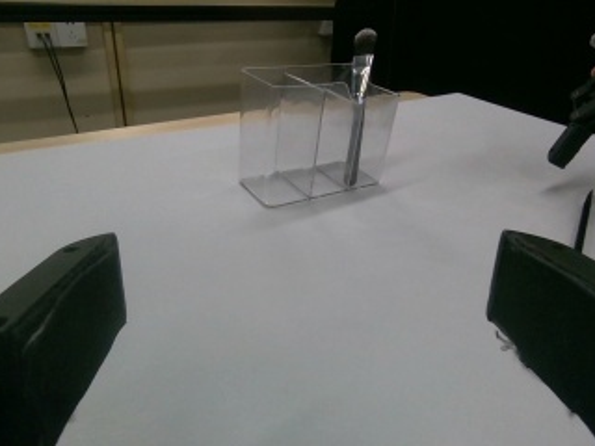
Roughly how much farther back than point x=569, y=158 is point x=26, y=112? I need it in cm. Reply in plain English.
Answer:
Around 84.8 centimeters, I think.
